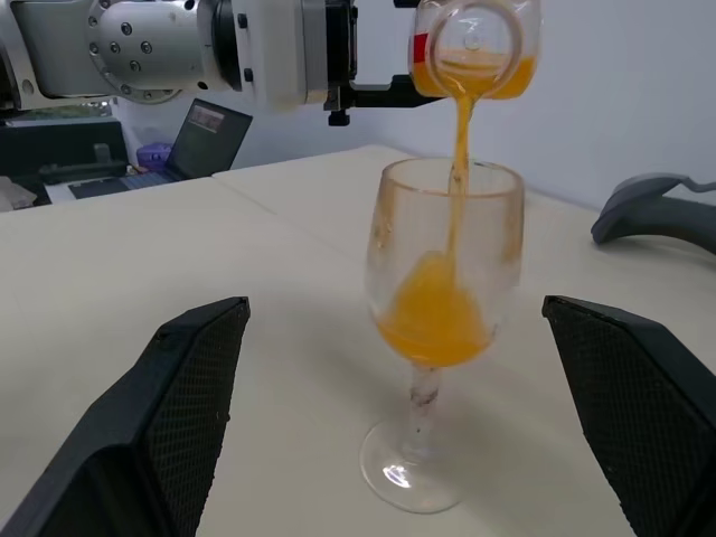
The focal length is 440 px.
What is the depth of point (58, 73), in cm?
22.9
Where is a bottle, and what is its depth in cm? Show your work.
Location: (481, 39)
Edges: (410, 49), (539, 49)
Size in the image = 539 - 410 = 129 px
Physical size: about 5.3 cm
Distance = focal length * physical size / size in the image = 440 * 5.3 / 129 = 18.1 cm
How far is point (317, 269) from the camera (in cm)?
46.5
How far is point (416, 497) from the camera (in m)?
0.24
